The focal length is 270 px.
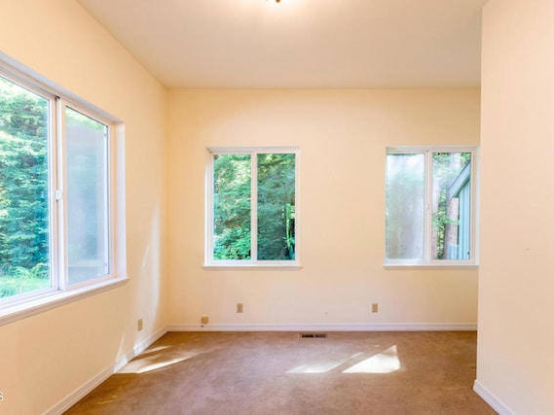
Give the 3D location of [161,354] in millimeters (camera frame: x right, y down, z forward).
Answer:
(-1117, 1416, 2616)

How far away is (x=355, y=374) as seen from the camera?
2.28m

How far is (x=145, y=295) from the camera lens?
2760mm

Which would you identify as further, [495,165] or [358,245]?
[358,245]

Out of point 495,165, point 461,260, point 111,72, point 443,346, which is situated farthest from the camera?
point 461,260

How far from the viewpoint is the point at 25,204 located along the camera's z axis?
5.42 ft

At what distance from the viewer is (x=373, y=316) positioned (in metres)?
3.22

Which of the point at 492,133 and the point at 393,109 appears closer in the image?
the point at 492,133

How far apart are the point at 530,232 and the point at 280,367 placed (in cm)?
206

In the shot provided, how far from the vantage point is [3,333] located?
141 cm

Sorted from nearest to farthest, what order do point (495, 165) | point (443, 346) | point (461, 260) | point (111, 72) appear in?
point (495, 165) < point (111, 72) < point (443, 346) < point (461, 260)

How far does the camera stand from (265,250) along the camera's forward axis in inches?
132

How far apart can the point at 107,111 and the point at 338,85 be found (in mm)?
2347

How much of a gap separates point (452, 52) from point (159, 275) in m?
3.67

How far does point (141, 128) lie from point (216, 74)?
3.15 feet

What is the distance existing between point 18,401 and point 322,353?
2.23 m

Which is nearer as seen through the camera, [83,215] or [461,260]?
[83,215]

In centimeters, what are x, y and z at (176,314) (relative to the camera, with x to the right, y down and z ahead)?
(-119, 127, 322)

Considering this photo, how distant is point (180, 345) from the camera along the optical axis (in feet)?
9.24

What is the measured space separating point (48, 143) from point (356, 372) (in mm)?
2912

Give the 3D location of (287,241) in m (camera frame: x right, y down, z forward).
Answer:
(0.13, 0.42, 3.35)

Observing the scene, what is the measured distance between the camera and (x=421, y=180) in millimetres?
3377

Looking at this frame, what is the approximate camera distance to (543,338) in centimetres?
151
